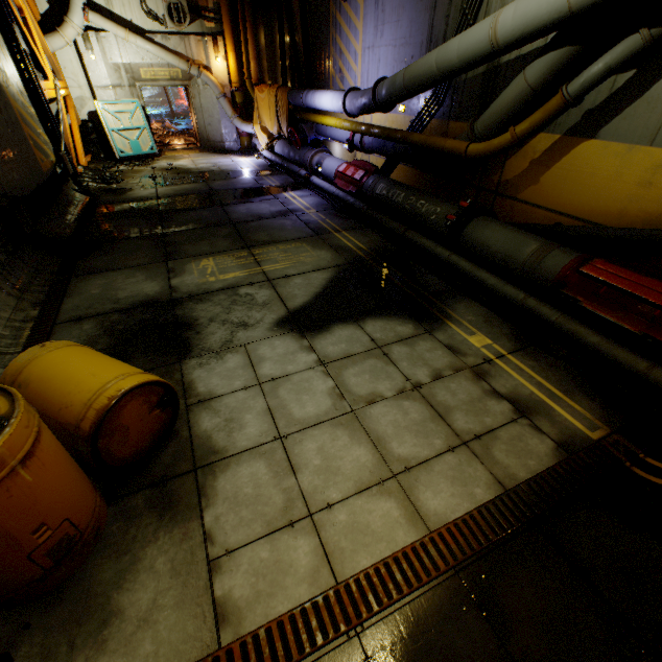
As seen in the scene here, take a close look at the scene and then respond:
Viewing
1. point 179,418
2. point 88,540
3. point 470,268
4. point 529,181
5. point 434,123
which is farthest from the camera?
point 434,123

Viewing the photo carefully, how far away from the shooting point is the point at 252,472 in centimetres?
281

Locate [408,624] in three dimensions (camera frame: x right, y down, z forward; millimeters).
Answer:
(471, 1778, 2021)

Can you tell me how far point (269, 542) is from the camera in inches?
93.9

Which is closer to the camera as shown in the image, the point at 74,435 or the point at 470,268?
the point at 74,435

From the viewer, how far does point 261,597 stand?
6.99ft

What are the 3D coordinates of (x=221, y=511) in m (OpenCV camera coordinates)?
(-0.83, 1.38, 2.56)

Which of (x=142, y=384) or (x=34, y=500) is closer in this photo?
(x=34, y=500)

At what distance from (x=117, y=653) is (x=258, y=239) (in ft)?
20.5

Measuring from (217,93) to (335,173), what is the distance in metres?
8.74

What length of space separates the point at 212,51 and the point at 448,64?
1280 cm

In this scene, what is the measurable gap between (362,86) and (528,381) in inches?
370

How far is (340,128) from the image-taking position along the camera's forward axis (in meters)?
8.97

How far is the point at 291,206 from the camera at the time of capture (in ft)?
28.7

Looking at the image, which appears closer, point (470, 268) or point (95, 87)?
point (470, 268)

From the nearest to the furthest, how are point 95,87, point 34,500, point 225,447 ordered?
point 34,500, point 225,447, point 95,87

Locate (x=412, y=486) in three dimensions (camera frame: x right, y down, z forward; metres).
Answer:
(0.67, 1.26, 2.71)

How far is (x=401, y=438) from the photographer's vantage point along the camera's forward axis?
3.08 m

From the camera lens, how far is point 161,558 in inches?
90.9

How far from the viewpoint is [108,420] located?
2.45 m

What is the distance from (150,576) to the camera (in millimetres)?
2221

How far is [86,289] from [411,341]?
5.07 m

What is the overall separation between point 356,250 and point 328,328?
2610 mm
